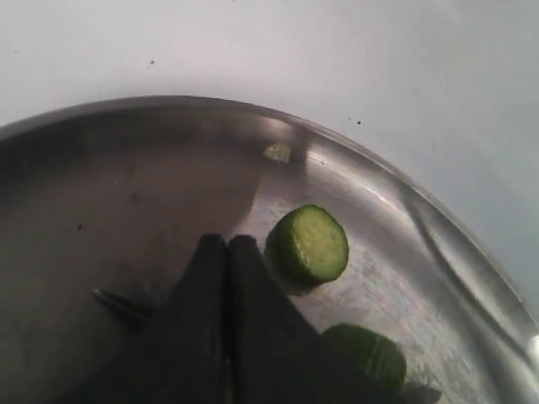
(1) In this wrist-cam shot, is the dull silver plate at x=55, y=186 on the left or the right side of the fingers?
Solution: left
(2) Please report the distance between the lens and the dull silver plate at x=55, y=186. Give it in inches. Just the number.
Solution: 5
